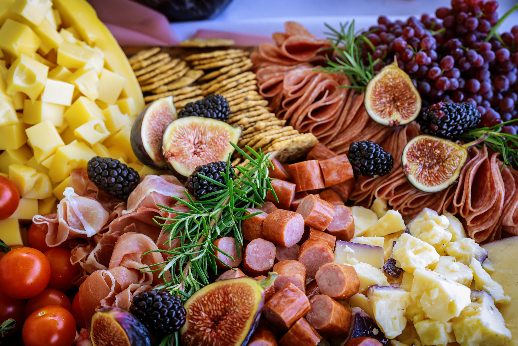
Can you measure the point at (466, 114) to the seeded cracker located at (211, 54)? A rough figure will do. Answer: Approximately 19 cm.
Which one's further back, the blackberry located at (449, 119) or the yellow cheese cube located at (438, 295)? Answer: The blackberry.
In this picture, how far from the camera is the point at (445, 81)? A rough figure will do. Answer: Approximately 27 cm.
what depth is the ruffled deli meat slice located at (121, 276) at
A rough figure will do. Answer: Approximately 21 cm.
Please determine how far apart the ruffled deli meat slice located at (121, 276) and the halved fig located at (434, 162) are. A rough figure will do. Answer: Approximately 20 cm.
